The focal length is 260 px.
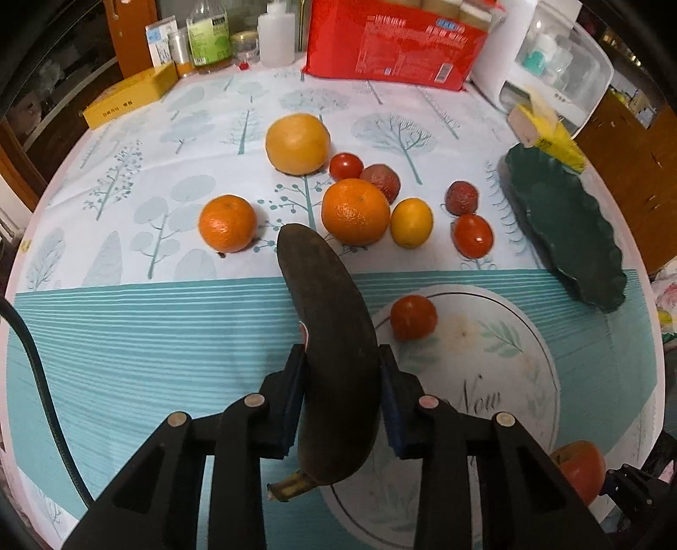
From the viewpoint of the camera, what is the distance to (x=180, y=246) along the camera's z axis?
6.73 inches

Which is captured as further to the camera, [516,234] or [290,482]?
[516,234]

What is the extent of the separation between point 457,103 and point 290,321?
16.64 inches

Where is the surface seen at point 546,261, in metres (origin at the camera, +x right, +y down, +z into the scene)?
(0.212, -0.026, 0.200)

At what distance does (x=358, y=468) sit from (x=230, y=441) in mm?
67

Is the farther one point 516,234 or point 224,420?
point 516,234

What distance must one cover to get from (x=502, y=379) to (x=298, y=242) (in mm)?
168

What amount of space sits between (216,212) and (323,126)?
10.8 cm

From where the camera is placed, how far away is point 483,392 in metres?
0.148

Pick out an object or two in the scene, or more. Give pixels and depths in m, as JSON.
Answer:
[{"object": "dark banana", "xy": [330, 338], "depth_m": 0.104}]

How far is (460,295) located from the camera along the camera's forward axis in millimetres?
176

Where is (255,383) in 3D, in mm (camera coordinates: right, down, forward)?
(-48, 57, 141)

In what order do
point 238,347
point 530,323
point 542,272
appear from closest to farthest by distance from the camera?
point 238,347, point 530,323, point 542,272

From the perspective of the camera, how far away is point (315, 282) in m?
0.119

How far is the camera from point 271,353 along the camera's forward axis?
0.489ft

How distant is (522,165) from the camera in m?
0.235

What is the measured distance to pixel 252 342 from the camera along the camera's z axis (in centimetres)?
15.0

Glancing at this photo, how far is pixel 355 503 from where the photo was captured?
0.116 metres
